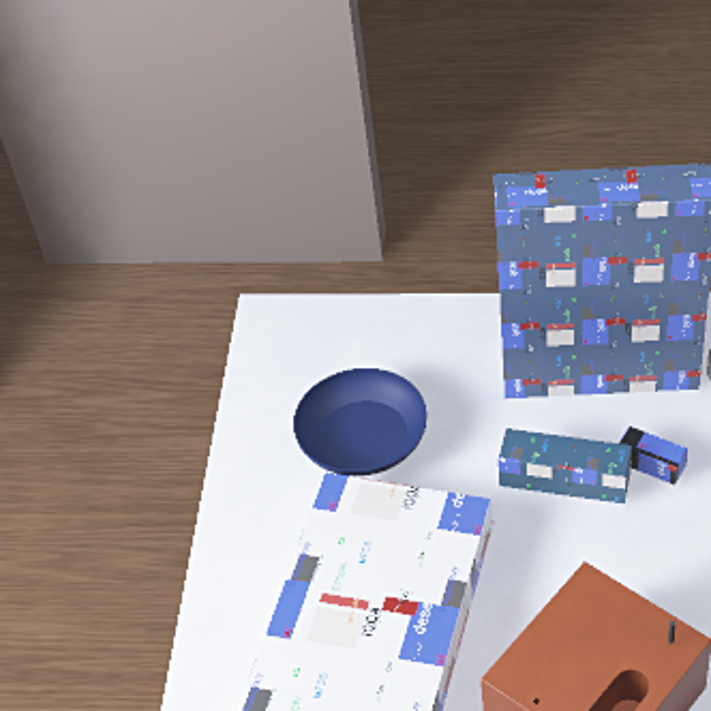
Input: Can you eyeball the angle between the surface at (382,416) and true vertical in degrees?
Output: 89 deg.
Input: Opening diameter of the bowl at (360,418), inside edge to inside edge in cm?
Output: 11.4 cm.
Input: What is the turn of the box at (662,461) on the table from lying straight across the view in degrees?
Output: 32 deg.
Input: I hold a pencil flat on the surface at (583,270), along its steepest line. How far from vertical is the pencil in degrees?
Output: 0 deg.
